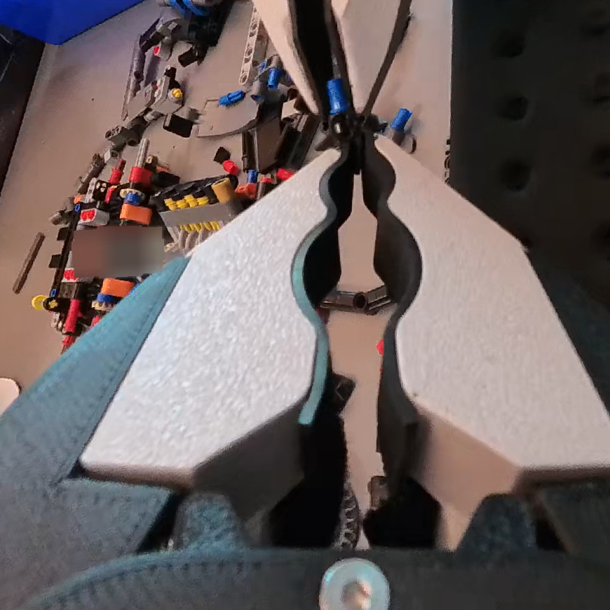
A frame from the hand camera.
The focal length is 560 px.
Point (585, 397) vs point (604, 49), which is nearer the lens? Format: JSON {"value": "point (585, 397)"}
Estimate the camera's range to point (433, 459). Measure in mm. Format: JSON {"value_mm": 72}
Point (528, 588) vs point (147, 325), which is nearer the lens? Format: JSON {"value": "point (528, 588)"}
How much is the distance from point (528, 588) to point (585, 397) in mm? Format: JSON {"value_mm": 27}
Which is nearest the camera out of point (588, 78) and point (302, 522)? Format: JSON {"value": "point (588, 78)"}
